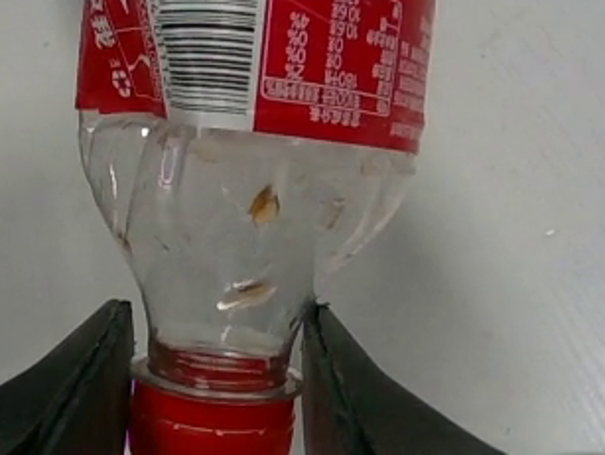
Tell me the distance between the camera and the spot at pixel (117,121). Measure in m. 0.120 m
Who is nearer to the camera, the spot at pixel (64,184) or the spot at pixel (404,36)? the spot at pixel (404,36)
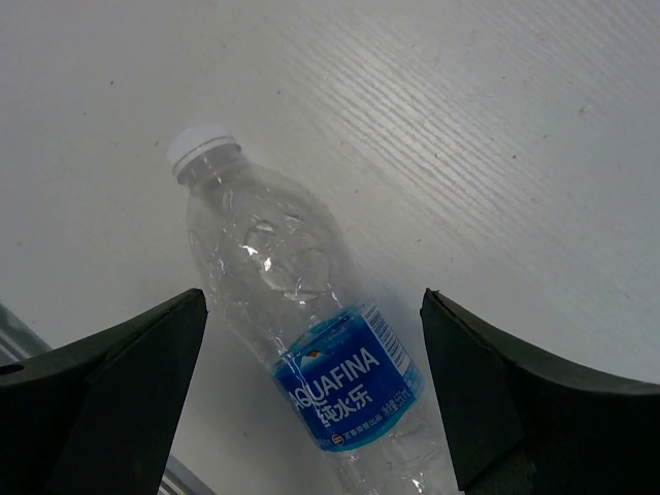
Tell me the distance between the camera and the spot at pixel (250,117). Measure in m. 0.209 m
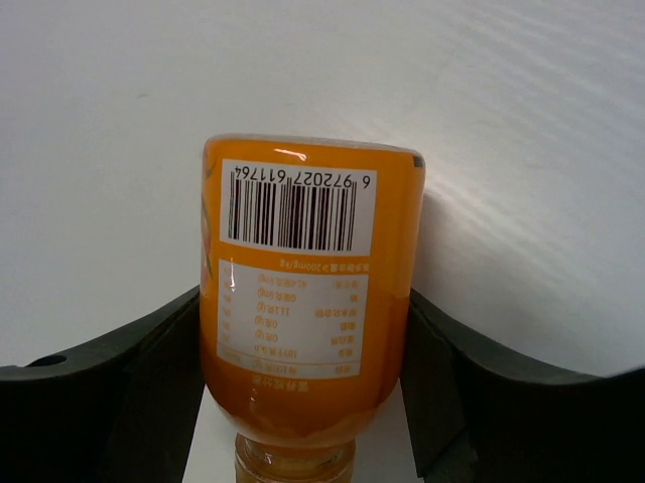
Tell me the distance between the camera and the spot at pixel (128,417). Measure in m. 0.079 m
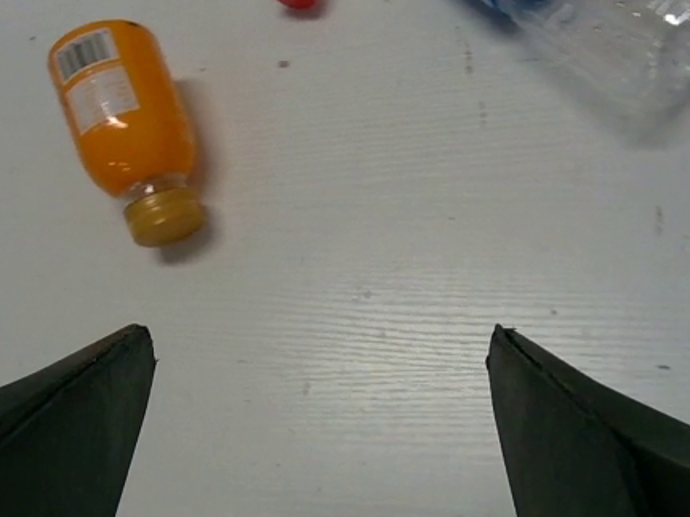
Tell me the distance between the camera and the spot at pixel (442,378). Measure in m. 0.297 m
